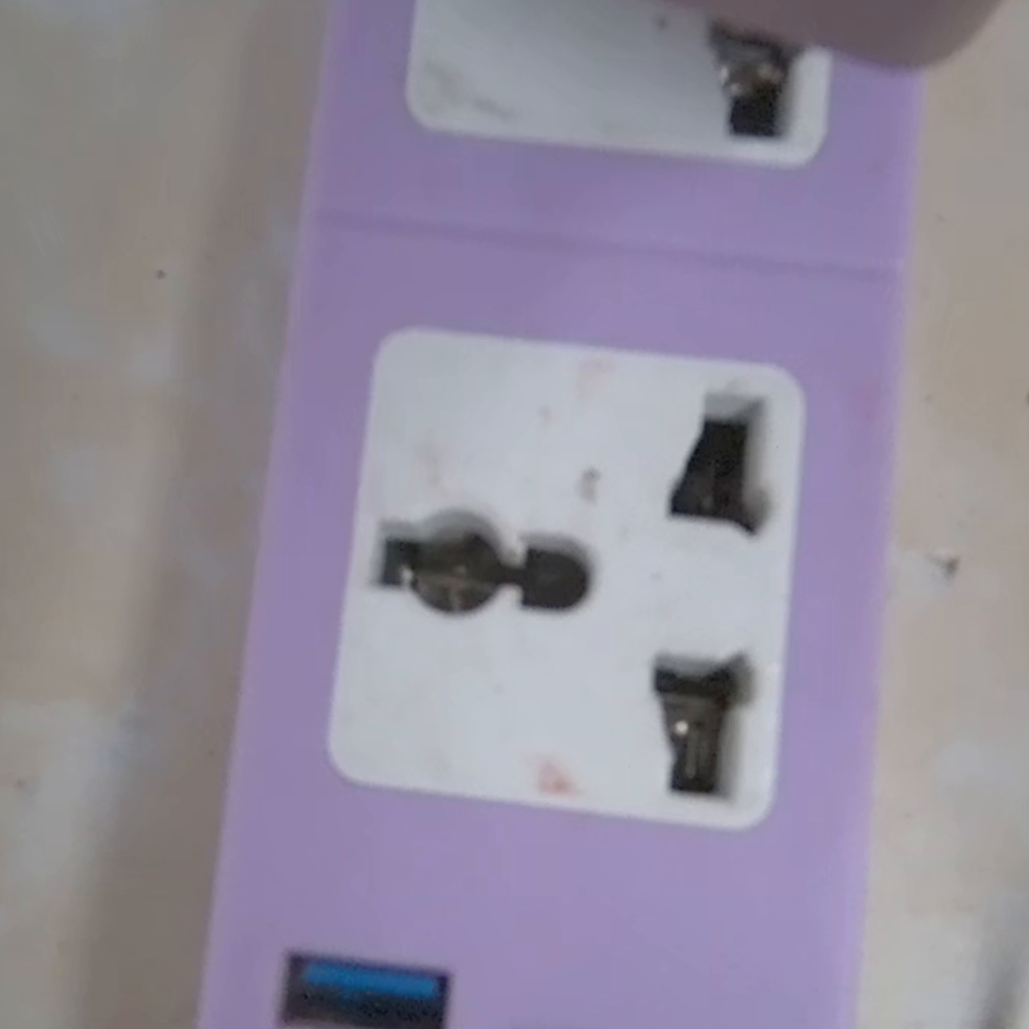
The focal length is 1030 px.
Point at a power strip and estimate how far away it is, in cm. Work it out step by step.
Position in the image: (552, 897)
Endpoints: (248, 625), (877, 686)
Apparent size = sqrt((877 - 248)^2 + (686 - 625)^2) = 632 px
True size: about 4.4 cm
Depth = focal length * true size / apparent size = 1030 * 4.4 / 632 = 7.2 cm
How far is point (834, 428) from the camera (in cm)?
7.2
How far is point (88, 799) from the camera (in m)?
0.101
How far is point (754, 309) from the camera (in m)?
0.073
